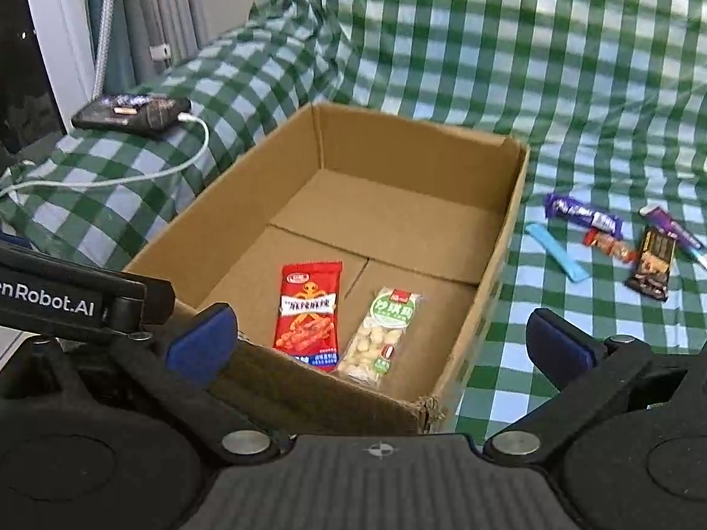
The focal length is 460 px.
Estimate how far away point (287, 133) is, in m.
0.548
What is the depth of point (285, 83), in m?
0.702
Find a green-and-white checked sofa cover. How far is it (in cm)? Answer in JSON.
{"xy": [601, 49], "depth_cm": 68.7}
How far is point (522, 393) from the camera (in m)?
0.380
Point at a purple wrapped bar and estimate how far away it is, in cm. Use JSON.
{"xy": [583, 213], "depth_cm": 56.2}
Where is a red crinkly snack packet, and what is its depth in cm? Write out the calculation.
Pixel: (309, 313)
Endpoints: (278, 314), (337, 316)
Size in pixels = sqrt((337 - 278)^2 + (316 - 314)^2) = 59 px
Real size ≈ 5.8 cm
Depth = focal length * real size / size in pixels = 460 * 5.8 / 59 = 45.2 cm
